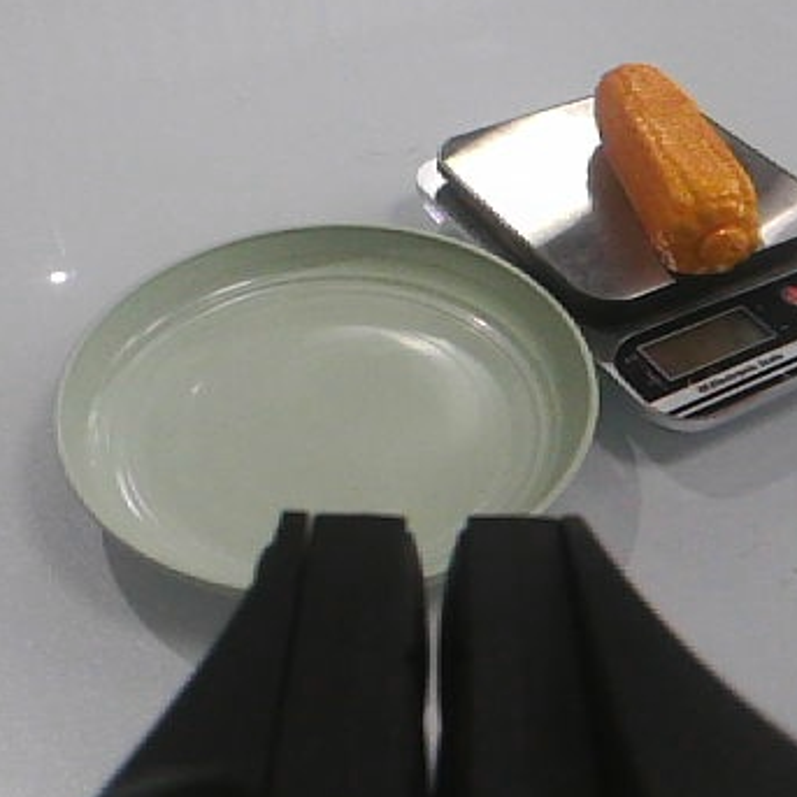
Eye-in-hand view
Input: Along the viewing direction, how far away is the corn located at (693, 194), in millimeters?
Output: Looks like 438 millimeters.
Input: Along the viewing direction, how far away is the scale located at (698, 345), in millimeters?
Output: Looks like 447 millimeters.
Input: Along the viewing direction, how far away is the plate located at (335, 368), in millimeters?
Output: Looks like 460 millimeters.
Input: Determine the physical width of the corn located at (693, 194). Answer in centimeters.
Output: Close to 4.4 centimeters.
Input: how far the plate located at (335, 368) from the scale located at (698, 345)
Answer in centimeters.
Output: About 14.4 centimeters.
